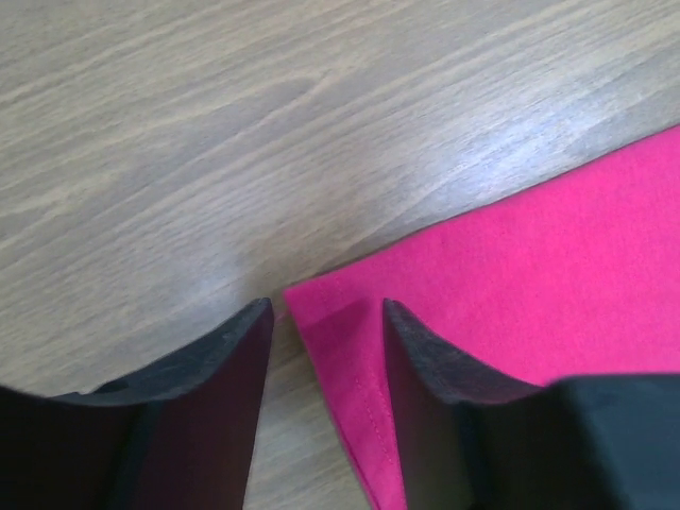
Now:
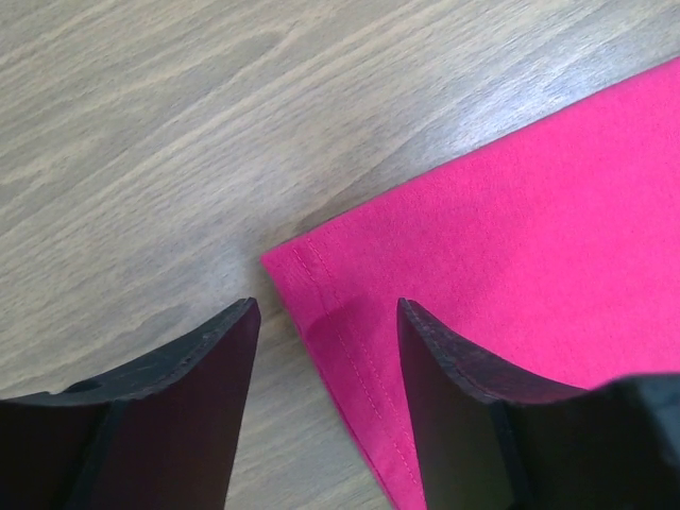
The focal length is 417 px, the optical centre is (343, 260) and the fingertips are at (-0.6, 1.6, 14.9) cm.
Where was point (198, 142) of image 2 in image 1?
[222, 182]
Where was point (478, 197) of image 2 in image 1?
[501, 246]
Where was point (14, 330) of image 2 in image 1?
[11, 366]
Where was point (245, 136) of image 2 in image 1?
[271, 178]
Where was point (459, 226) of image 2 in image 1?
[480, 274]
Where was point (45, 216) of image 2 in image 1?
[56, 248]
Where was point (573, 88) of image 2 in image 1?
[592, 150]
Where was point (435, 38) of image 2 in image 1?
[463, 95]
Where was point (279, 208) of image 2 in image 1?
[301, 252]
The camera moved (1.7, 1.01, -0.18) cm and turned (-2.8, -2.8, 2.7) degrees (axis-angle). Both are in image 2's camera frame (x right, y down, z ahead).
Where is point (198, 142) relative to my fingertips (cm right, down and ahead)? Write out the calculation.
In image 1: (222, 182)
Lens distortion: small
With the camera's turn undone = (222, 182) rotated by (2.8, 2.8, -2.7) degrees = (239, 167)
Parallax in x = 239 - 198 = 41 px
Pixels from centre = 239 - 343 = -104 px
Depth = (focal length × move right - pixels from centre × move ahead) / parallax = (417 × 1.7 - (-104) × (-0.18)) / 41 = (708.9 - 18.72) / 41 = 690.18 / 41 = 16.8 cm
Right of the camera = (x - centre x) × depth / focal length = (198 - 343) × 16.8 / 417 = -5.8 cm
Down from the camera = (y - centre y) × depth / focal length = (142 - 260) × 16.8 / 417 = -4.8 cm
From the fingertips = (right, down, depth) - fingertips = (-5.8, -4.8, 16.8) - (-0.6, 1.6, 14.9) = (-5.2, -6.4, 1.9) cm
Between the fingers? no
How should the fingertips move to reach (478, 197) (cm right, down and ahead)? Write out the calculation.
In image 1: (501, 246)
Lens distortion: small
With the camera's turn undone = (501, 246) rotated by (2.8, 2.8, -2.7) degrees = (524, 217)
Parallax in x = 524 - 478 = 46 px
Pixels from centre = 524 - 343 = 181 px
Depth = (focal length × move right - pixels from centre × move ahead) / parallax = (417 × 1.7 - 181 × (-0.18)) / 46 = (708.9 - (-32.58)) / 46 = 741.48 / 46 = 16.1 cm
Right of the camera = (x - centre x) × depth / focal length = (478 - 343) × 16.1 / 417 = 5.2 cm
Down from the camera = (y - centre y) × depth / focal length = (197 - 260) × 16.1 / 417 = -2.4 cm
From the fingertips = (right, down, depth) - fingertips = (5.2, -2.4, 16.1) - (-0.6, 1.6, 14.9) = (5.8, -4.0, 1.2) cm
Between the fingers? no
